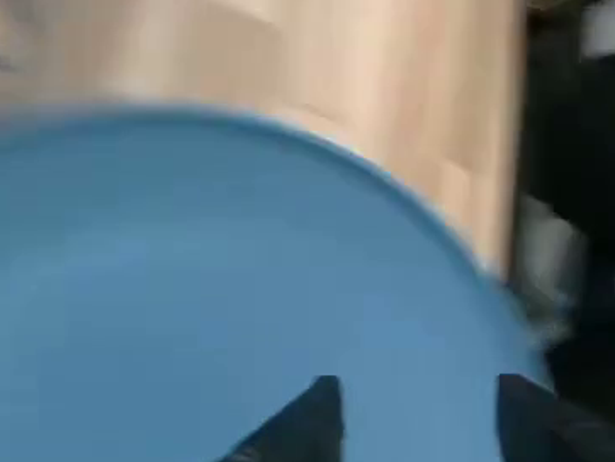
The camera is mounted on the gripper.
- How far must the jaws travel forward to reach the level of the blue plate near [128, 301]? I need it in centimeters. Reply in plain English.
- Along where the gripper points, the separation between its tips and the blue plate near [128, 301] is 8.1 cm.
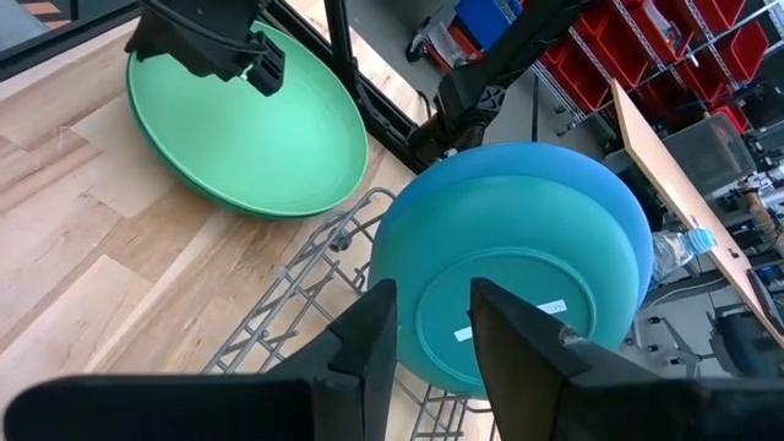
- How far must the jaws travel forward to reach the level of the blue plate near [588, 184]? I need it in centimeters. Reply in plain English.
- Along where the gripper points, the separation between its tips and the blue plate near [588, 184] is 19.1 cm.
